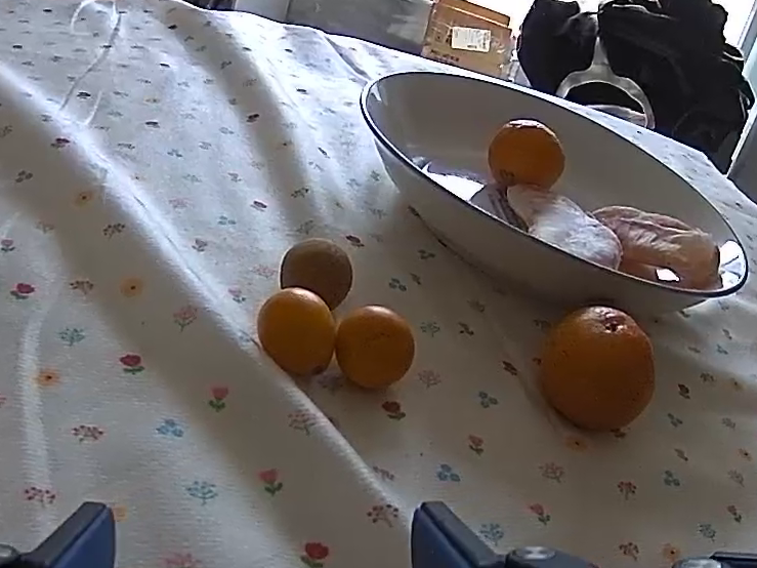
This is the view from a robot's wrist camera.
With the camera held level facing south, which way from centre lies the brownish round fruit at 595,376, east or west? west
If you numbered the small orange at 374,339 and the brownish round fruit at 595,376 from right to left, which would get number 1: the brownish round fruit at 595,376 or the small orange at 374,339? the brownish round fruit
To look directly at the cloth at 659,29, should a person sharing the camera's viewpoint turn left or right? right
